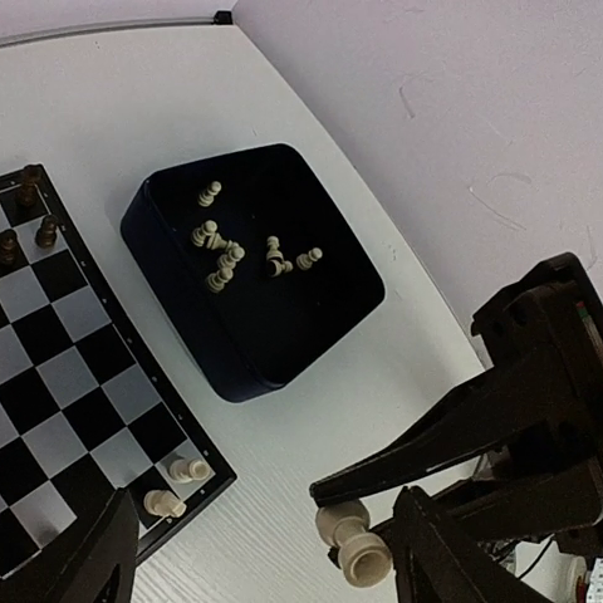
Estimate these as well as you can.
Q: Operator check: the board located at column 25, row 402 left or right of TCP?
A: left
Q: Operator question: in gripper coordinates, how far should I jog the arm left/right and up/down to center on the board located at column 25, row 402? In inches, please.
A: 5.8 to the left, 2.8 down
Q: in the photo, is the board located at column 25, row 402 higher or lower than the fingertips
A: higher
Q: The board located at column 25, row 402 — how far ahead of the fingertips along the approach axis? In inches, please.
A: 4.6
